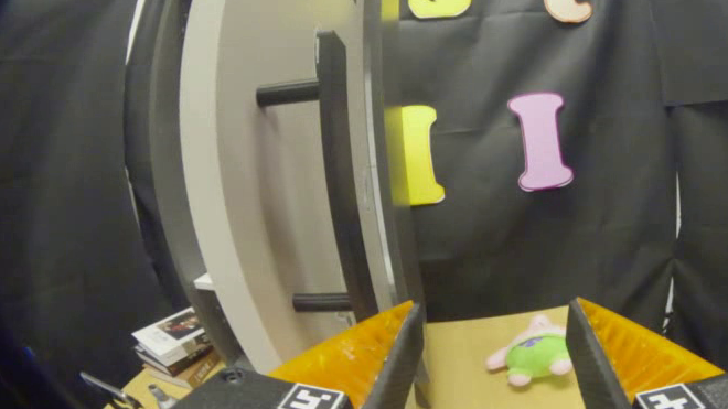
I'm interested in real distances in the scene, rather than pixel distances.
The estimated distance from the spot at pixel x=563, y=406 to the spot at pixel x=657, y=54 is 135.2 centimetres.
Comparing how far the spot at pixel x=563, y=406 and the spot at pixel x=568, y=130 are from the camera, the nearer is the spot at pixel x=563, y=406.
The distance from the camera to the spot at pixel x=657, y=54 is 85.7 centimetres.
In this image, the depth of the spot at pixel x=667, y=164 is roughly 92.2 centimetres.
The spot at pixel x=531, y=256 sits 111.9 centimetres from the camera.
From the viewpoint of this photo, the spot at pixel x=568, y=120 is 100.8 centimetres away.
